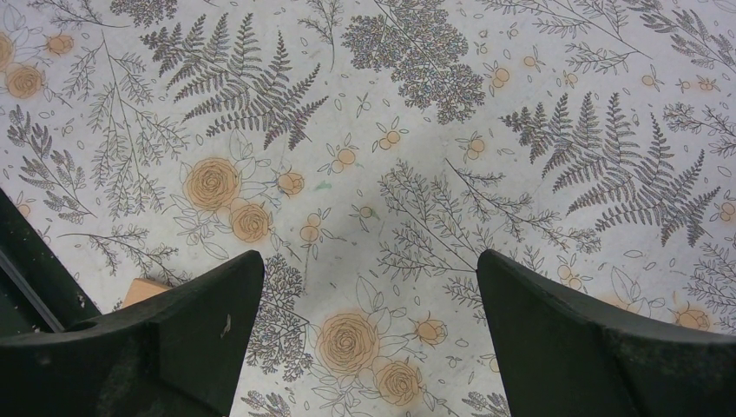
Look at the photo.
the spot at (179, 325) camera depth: 8.6 cm
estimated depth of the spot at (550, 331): 8.9 cm
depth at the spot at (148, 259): 26.1 cm
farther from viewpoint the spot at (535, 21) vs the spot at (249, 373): The spot at (535, 21)
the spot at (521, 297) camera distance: 10.6 cm
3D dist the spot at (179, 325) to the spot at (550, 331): 8.7 cm
